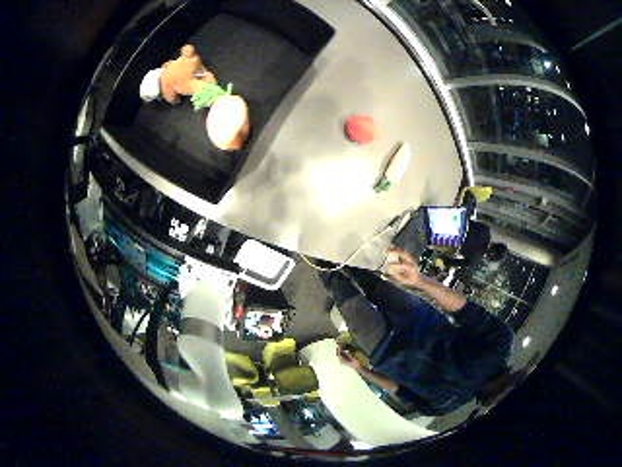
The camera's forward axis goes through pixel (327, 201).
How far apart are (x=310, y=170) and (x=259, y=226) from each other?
20.2cm

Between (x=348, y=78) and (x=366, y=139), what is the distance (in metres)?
0.206

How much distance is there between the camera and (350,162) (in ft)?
1.440

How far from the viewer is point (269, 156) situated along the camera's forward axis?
33.2 cm

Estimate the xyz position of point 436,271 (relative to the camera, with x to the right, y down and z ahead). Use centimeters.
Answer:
(124.2, 89.5, 131.8)

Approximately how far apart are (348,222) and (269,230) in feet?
0.847

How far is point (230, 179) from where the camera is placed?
189 mm

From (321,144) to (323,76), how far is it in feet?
0.657

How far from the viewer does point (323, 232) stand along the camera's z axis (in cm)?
45.1

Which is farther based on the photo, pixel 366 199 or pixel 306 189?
pixel 366 199

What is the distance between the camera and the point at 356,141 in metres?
0.394

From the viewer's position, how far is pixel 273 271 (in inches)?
39.46

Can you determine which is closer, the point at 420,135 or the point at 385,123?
the point at 385,123

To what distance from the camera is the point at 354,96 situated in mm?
393

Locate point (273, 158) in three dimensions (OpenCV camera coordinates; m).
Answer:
(-0.138, -0.088, 0.337)

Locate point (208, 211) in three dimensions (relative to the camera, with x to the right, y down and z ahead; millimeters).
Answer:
(-294, 41, 288)

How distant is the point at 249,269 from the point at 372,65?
4.465 feet

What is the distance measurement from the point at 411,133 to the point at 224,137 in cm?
64.6

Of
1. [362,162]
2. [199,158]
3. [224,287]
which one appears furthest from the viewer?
[362,162]

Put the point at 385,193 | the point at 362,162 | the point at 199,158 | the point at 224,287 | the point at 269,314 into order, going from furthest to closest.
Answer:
1. the point at 269,314
2. the point at 385,193
3. the point at 362,162
4. the point at 224,287
5. the point at 199,158

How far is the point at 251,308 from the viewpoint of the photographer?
0.745 metres

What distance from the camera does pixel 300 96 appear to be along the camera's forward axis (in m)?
0.327

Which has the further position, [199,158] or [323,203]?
[323,203]
